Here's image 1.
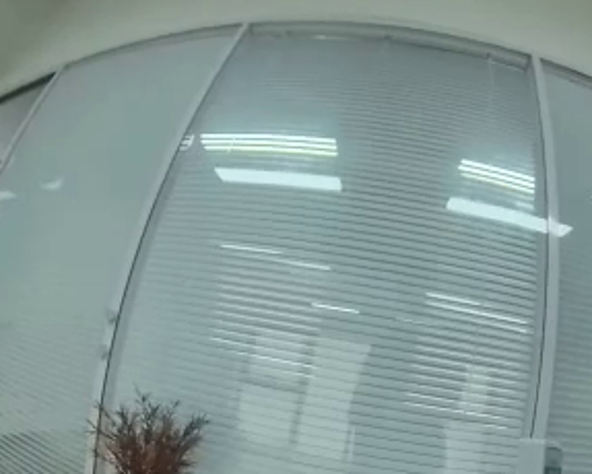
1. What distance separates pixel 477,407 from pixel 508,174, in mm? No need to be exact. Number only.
648
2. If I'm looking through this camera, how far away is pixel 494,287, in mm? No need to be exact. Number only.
642
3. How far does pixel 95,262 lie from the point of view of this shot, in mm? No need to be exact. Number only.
902
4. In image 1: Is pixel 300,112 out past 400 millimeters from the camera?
Yes
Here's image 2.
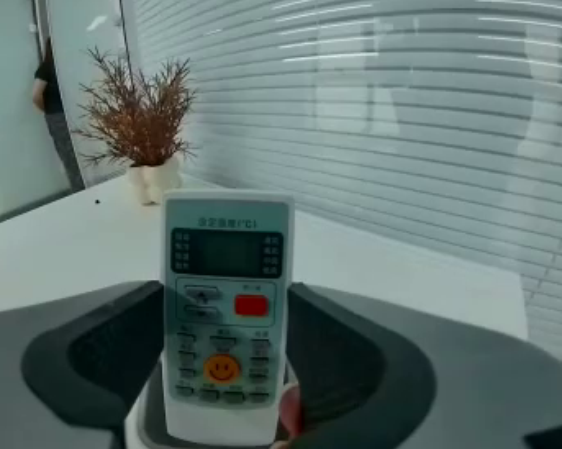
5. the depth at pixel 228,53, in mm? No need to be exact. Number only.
359
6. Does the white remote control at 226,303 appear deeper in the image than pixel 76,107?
No
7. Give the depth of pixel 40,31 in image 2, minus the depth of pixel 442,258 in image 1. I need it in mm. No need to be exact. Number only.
351
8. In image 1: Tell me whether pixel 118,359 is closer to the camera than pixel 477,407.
No
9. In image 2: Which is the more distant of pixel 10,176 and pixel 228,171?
pixel 10,176
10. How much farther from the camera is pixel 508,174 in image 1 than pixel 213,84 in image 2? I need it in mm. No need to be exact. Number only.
362
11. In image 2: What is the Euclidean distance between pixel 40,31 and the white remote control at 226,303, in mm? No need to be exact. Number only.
2741
